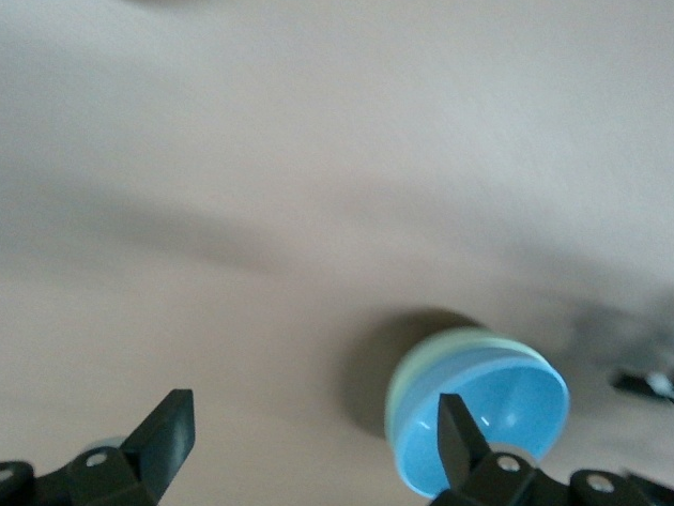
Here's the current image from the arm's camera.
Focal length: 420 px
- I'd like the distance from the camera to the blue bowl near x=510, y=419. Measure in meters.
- Roughly 0.317 m.
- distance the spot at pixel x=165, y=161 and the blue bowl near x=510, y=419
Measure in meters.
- Roughly 0.316 m.
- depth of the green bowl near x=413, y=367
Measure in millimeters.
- About 293 mm.
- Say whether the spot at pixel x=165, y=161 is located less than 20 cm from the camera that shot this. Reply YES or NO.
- NO
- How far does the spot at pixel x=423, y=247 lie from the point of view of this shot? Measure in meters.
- About 0.313 m.
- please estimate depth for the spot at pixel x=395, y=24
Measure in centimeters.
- The depth is 26.1 cm.
